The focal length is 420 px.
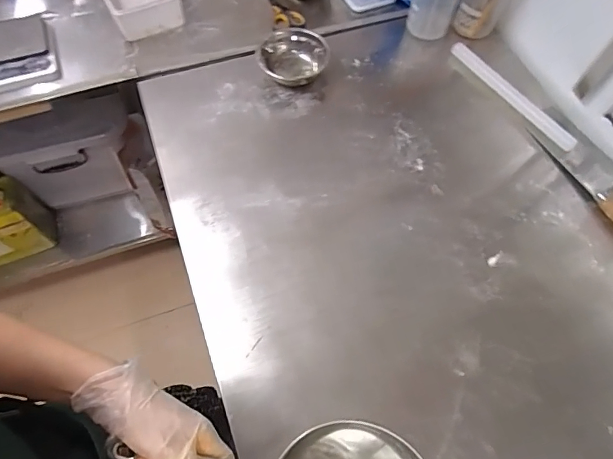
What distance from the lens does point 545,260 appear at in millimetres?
718

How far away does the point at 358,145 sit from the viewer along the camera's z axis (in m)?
0.82

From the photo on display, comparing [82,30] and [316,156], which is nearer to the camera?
[316,156]

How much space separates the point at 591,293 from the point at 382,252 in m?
0.33

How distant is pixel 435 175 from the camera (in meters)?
0.79

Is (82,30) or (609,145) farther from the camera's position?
(82,30)

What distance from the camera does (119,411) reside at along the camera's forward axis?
14.28 inches

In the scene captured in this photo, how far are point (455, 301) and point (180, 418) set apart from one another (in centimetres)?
47.0

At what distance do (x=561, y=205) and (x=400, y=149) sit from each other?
11.79 inches

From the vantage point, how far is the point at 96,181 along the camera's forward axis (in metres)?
1.35

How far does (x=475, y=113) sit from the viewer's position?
0.89m

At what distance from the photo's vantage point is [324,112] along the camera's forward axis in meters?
0.86

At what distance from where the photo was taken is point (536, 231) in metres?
0.74

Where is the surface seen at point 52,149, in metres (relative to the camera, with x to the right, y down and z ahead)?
(-0.694, -0.220, 1.139)

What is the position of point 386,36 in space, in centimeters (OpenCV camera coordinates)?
(18.8, -45.7, 100.8)

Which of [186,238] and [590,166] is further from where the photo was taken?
[590,166]

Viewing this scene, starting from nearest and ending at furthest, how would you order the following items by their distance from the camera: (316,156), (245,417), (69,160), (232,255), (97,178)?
(245,417) < (232,255) < (316,156) < (69,160) < (97,178)

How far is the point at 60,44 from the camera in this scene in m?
0.91

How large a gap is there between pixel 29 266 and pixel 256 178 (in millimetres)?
1015

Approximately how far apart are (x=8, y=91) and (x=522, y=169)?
1087 millimetres

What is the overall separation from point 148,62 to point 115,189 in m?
0.64

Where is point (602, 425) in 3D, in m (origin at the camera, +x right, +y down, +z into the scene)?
(0.417, 0.277, 0.610)

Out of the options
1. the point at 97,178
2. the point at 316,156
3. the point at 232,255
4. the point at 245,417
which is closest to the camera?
the point at 245,417
